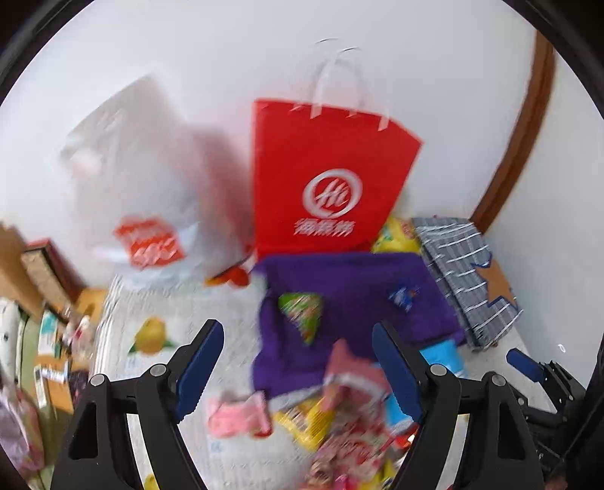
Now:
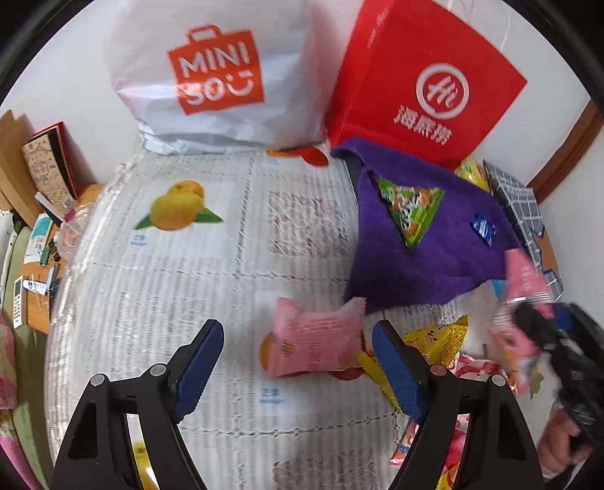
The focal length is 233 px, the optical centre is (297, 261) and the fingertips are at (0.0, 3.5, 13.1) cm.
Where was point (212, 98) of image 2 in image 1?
[152, 261]
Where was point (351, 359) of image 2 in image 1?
[260, 426]
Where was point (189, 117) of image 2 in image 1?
[143, 271]
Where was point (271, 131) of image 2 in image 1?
[201, 271]
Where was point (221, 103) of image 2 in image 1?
[159, 263]
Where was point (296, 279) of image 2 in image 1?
[225, 381]
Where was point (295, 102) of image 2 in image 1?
[210, 250]
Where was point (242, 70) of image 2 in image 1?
[165, 240]
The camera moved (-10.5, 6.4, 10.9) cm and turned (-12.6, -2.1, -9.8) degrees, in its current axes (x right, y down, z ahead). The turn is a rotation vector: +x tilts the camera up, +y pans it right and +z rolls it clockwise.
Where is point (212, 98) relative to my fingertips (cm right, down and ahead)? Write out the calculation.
In image 1: (152, 261)
Lens distortion: too large to triangulate
Estimated depth ~ 18.1 cm
Right of the camera ~ -8.7 cm
Down from the camera ~ -16.6 cm
From the fingertips = (right, down, depth) - fingertips = (-8.7, -16.6, 18.1) - (0.0, 3.5, 13.1) = (-8.7, -20.1, 5.0) cm
Would the fingertips close on that exact spot? no
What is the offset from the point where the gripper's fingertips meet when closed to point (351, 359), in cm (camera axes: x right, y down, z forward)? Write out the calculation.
In image 1: (260, 426)
Lens distortion: too large to triangulate
Estimated depth ~ 15.6 cm
Right of the camera ~ 3.9 cm
Down from the camera ~ 7.1 cm
From the fingertips = (right, down, depth) - fingertips = (3.9, 7.1, 15.6) - (0.0, 3.5, 13.1) = (3.9, 3.6, 2.5) cm
Would the fingertips close on that exact spot? no
